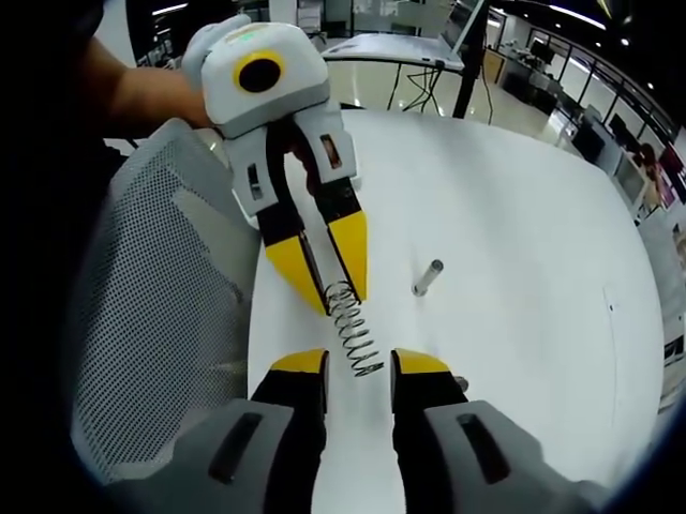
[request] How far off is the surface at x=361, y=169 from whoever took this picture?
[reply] ~32.1 cm
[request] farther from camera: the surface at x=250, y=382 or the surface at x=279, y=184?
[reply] The surface at x=250, y=382
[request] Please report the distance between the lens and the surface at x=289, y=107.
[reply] ~11.5 cm
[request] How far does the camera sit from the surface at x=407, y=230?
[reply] ~26.6 cm
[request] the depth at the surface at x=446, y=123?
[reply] ~40.9 cm
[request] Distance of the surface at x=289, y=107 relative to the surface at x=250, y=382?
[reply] ~23.7 cm
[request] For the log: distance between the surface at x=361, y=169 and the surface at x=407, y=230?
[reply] ~12.3 cm
